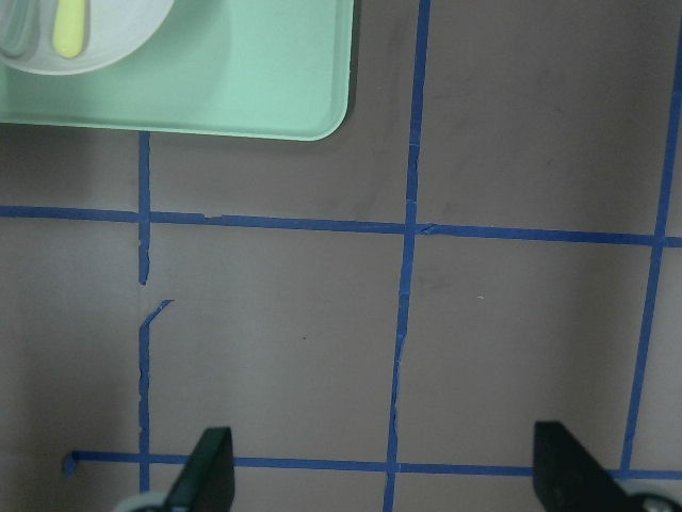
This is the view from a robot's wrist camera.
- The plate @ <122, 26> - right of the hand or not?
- no
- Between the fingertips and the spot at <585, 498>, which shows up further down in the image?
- the spot at <585, 498>
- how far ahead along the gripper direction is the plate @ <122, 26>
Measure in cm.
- 28.4 centimetres
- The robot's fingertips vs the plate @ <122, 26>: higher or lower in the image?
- lower
